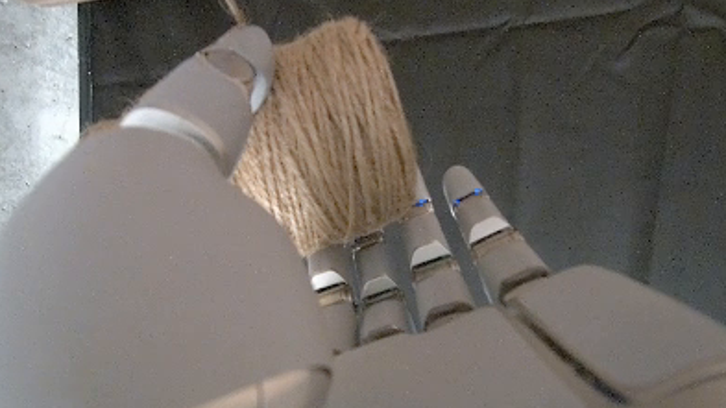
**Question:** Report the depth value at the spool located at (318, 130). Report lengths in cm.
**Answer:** The spool located at (318, 130) sits about 13 centimetres away.

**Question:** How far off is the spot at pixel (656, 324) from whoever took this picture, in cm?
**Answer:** 6 centimetres.

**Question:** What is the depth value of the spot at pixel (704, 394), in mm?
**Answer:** Its depth is about 52 millimetres.

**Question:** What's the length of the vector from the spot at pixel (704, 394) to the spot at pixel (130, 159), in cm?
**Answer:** About 8 centimetres.

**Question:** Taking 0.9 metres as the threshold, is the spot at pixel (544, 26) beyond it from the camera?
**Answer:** no

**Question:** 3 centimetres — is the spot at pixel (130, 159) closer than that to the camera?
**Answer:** no

